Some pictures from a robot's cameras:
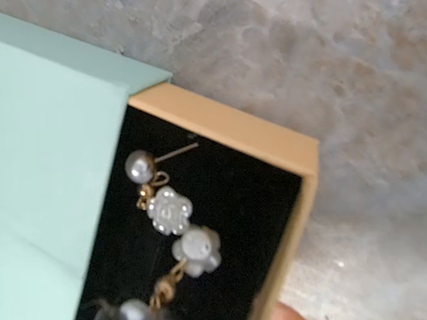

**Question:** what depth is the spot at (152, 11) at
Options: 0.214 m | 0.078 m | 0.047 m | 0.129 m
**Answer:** 0.129 m

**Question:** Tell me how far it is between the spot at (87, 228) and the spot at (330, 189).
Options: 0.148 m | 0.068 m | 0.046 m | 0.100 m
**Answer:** 0.068 m

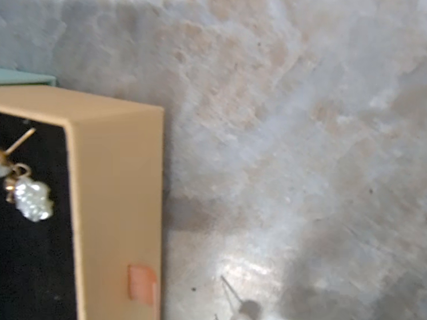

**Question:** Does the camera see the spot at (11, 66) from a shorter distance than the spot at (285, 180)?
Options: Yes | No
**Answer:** No

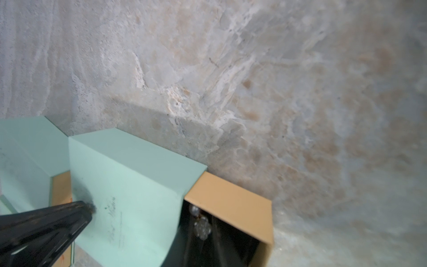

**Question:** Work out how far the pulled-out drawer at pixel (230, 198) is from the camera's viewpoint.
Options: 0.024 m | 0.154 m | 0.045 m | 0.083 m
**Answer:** 0.083 m

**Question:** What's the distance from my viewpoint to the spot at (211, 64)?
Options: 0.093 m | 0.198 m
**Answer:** 0.093 m

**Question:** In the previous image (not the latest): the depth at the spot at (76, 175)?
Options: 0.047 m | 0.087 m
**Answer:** 0.087 m

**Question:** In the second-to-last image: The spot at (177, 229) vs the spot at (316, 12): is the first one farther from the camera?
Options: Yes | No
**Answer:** Yes

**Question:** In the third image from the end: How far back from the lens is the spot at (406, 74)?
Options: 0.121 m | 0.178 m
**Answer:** 0.121 m

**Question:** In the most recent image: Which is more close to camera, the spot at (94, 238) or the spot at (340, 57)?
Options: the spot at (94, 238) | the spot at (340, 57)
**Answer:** the spot at (340, 57)

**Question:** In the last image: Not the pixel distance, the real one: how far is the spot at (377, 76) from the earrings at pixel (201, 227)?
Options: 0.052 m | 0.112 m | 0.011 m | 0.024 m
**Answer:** 0.112 m

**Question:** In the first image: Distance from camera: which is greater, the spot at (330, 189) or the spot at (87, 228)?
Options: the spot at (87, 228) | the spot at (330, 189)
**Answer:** the spot at (330, 189)

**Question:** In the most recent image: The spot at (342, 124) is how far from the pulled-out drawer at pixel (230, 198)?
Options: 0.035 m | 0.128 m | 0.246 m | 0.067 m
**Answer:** 0.067 m

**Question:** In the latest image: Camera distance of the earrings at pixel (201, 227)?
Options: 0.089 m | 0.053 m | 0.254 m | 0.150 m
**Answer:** 0.089 m

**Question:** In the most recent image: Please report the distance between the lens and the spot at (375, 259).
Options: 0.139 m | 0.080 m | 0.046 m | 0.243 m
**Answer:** 0.080 m

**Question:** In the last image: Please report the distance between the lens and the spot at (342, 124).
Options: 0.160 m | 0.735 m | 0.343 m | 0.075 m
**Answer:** 0.075 m

